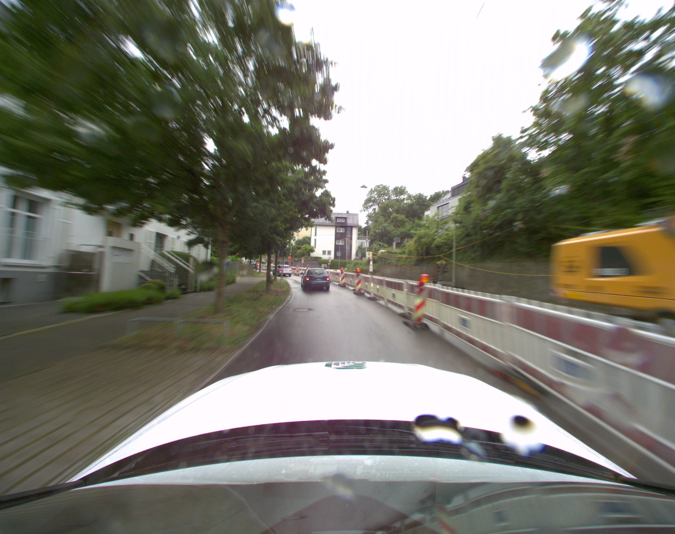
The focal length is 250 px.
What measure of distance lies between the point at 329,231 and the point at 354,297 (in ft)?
150

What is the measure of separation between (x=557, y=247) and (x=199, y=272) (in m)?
14.8

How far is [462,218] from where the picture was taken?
56.6ft

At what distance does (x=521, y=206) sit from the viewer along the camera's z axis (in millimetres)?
12262

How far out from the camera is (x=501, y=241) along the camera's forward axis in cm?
1538

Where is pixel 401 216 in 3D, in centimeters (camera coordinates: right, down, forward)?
(1439, -1167, 6150)

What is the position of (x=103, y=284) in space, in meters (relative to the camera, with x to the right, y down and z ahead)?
(-8.60, 0.68, 9.10)

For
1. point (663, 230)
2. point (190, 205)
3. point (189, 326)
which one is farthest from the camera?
point (190, 205)

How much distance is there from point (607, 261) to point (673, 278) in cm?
87

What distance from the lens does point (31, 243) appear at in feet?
27.4

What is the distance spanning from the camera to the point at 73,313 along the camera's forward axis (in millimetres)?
6424

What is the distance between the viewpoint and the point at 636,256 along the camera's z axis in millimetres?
3431

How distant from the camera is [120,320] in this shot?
614cm

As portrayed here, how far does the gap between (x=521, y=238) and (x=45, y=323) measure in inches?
688

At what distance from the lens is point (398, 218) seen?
199ft

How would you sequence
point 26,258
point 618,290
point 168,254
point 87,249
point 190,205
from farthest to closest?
point 168,254 → point 87,249 → point 26,258 → point 190,205 → point 618,290

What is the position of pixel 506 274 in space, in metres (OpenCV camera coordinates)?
(9.26, 0.52, 14.23)

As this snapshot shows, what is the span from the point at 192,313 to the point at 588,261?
29.3 ft

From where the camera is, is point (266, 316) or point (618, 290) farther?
point (266, 316)

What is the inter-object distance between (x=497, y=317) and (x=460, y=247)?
50.3 feet

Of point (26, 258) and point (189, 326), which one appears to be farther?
point (26, 258)

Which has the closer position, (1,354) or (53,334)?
(1,354)

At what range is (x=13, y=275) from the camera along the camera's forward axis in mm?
7676
